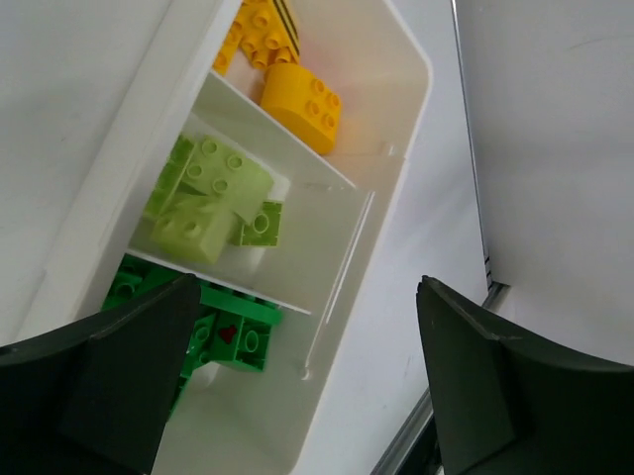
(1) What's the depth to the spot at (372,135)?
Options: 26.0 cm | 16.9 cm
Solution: 26.0 cm
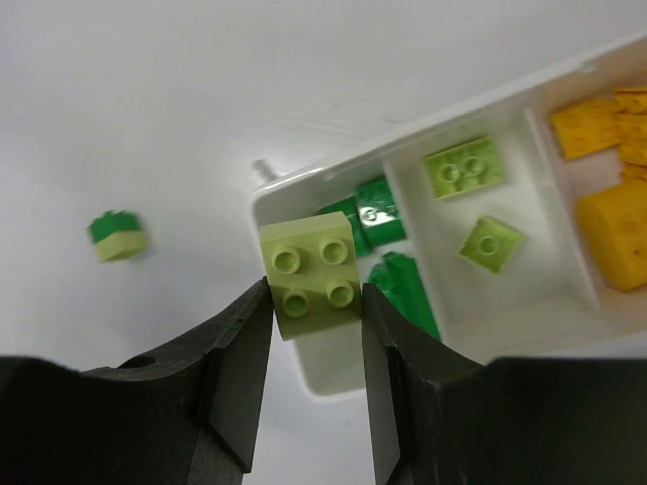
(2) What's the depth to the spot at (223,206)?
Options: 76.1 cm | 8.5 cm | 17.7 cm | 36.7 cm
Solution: 36.7 cm
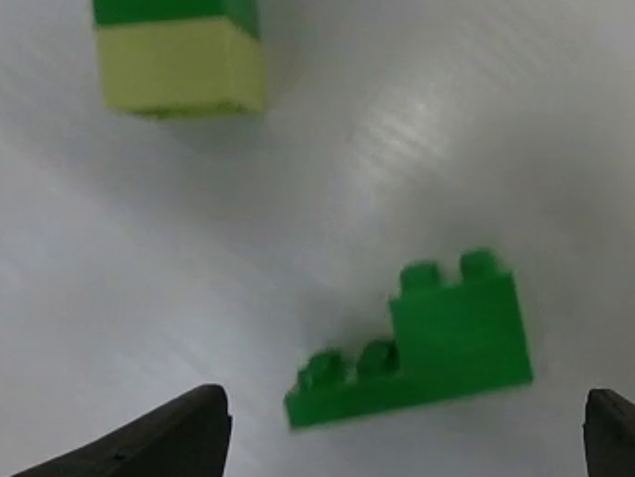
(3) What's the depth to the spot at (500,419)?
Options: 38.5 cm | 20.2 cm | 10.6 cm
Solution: 20.2 cm
